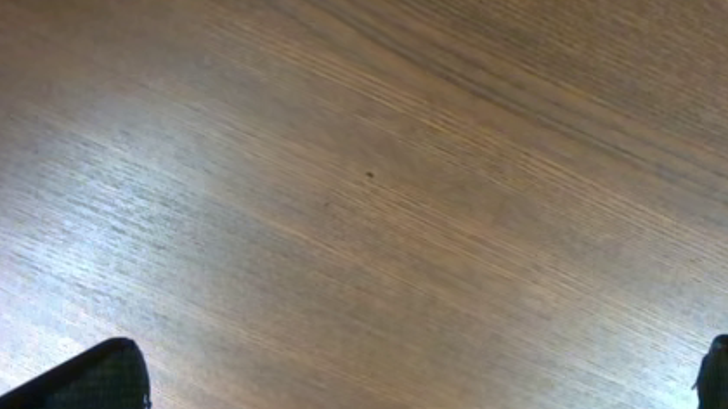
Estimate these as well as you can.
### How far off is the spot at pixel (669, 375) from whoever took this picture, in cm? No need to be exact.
28 centimeters.

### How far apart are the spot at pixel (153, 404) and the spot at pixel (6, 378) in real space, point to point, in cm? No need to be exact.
10 centimeters.

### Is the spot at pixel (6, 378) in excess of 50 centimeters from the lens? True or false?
False.

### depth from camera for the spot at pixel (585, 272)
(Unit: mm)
272 millimeters.

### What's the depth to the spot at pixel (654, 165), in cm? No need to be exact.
24 centimeters.

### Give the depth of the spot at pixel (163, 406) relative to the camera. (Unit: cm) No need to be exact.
38 centimeters.

